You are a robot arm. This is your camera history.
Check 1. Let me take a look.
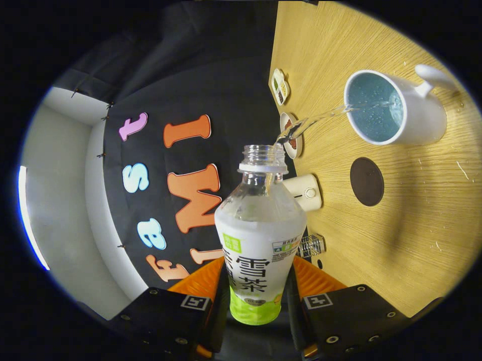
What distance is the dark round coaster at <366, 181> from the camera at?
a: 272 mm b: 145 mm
a
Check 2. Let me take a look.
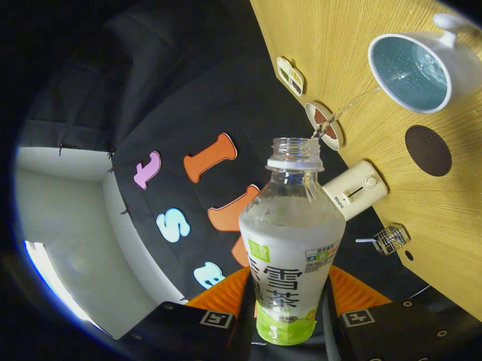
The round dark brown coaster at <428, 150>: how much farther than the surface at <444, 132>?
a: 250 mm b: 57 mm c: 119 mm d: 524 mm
b
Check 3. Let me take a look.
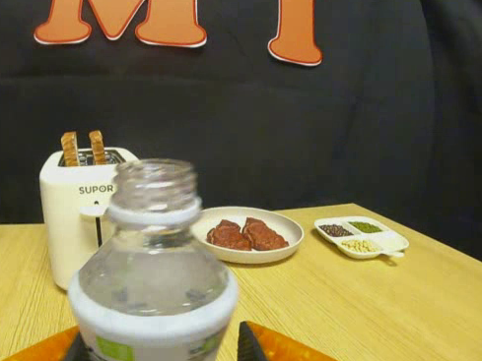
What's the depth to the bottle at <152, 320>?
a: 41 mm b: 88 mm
b
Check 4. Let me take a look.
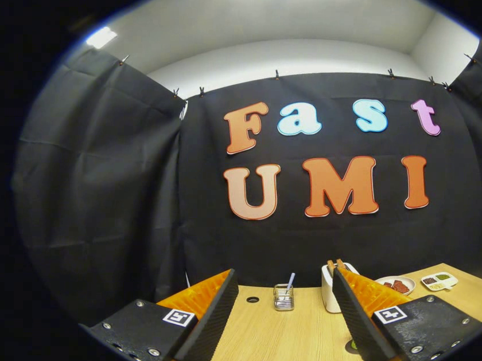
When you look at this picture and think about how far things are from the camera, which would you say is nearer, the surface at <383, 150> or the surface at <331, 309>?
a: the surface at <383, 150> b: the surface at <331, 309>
b
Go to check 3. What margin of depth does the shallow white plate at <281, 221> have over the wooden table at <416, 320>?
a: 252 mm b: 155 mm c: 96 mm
a
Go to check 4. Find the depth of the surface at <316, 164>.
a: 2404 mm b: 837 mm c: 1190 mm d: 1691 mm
b
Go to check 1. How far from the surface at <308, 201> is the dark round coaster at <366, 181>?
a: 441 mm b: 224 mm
b
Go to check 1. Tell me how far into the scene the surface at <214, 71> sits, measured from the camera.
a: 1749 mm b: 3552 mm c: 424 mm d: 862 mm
d
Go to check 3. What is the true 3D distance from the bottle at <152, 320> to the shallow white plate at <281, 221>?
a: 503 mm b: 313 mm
a
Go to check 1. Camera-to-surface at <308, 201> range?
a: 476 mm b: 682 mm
a
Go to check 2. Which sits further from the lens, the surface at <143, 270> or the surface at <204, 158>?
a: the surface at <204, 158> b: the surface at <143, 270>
b
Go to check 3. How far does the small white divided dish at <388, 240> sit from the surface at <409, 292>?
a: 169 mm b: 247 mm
a
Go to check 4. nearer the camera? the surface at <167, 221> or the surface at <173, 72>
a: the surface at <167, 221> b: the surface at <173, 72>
a
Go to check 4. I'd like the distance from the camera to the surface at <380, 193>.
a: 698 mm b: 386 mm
a
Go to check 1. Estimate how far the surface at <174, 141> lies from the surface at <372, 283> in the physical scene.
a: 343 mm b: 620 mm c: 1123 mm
c
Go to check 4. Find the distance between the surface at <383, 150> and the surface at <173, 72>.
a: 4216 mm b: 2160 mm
b
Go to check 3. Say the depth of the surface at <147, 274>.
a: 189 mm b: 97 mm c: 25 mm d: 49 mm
b
